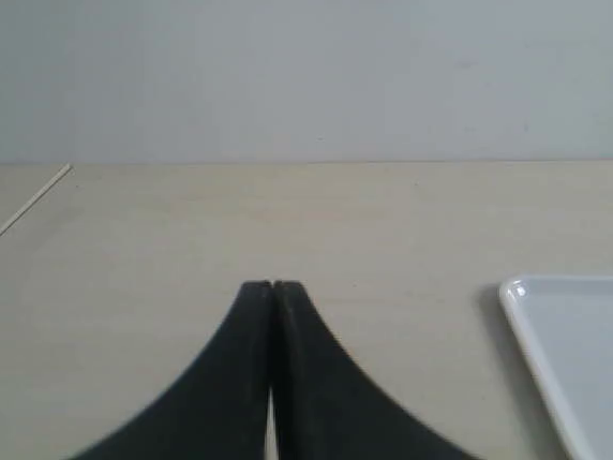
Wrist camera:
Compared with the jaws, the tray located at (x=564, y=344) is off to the right.
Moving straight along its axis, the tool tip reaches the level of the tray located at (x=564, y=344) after 0.225 m.
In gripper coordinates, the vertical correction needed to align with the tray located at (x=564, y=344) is 0.181 m down.
